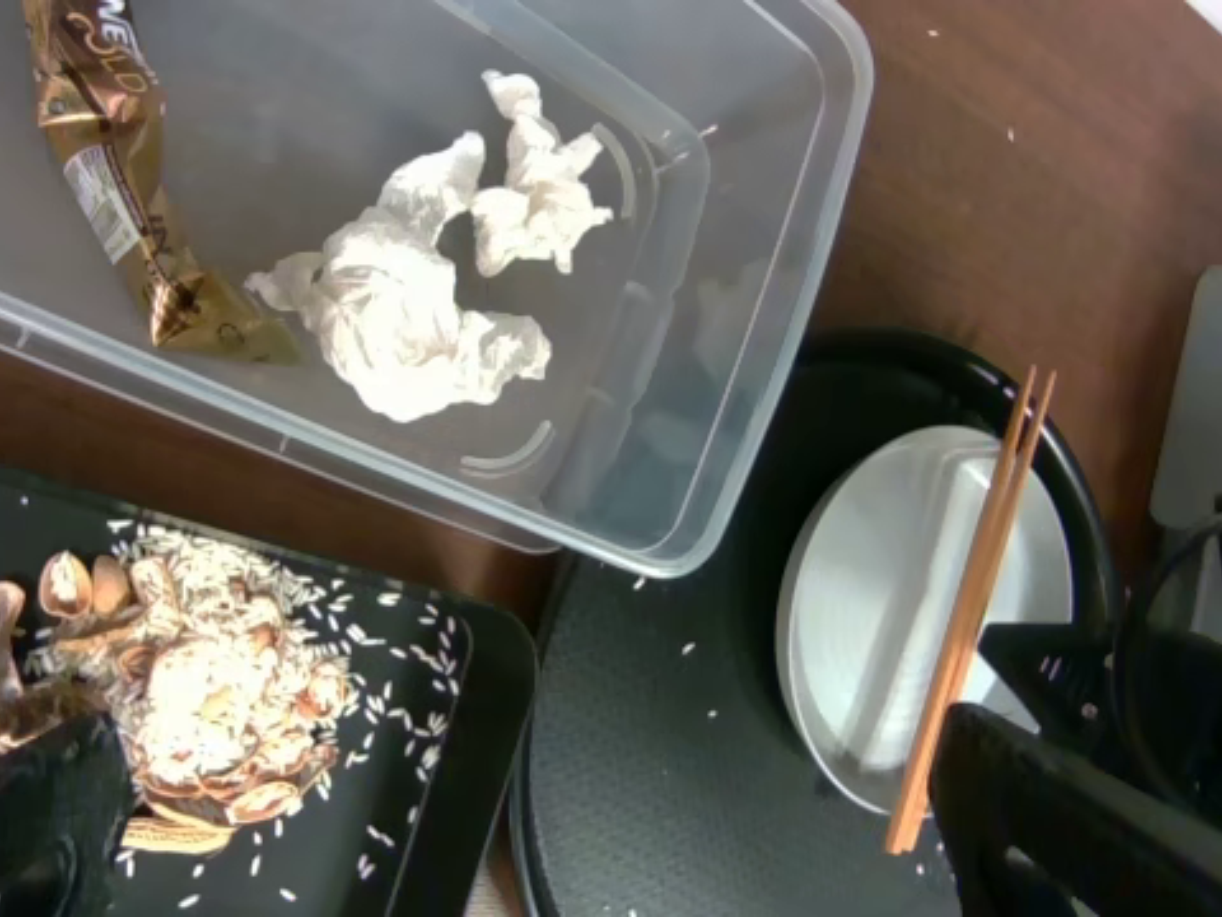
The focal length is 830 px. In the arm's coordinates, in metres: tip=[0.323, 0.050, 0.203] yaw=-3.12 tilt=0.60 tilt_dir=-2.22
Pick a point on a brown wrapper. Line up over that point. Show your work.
Brown wrapper: pixel (103, 103)
Spot straight below the gripper: (298, 556)
Offset right in the image ≈ -0.060 m
Offset up in the image ≈ 0.135 m
Image right, in the arm's axes = (cos(yaw), sin(yaw)) = (cos(-3.12), sin(-3.12)) = (-1.000, -0.022)
Image up, in the arm's axes = (-sin(yaw), cos(yaw)) = (0.022, -1.000)
Move = offset right × image right + offset up × image up = -0.060 × (-1.000, -0.022) + 0.135 × (0.022, -1.000) = (0.063, -0.134) m
Goal = tip + move = (0.323, 0.050) + (0.063, -0.134) = (0.386, -0.084) m
Distance to move = √(0.063² + (-0.134)²) = 0.148 m
Already lined up (within 0.02 m)? 0.148 ≥ 0.02, so no
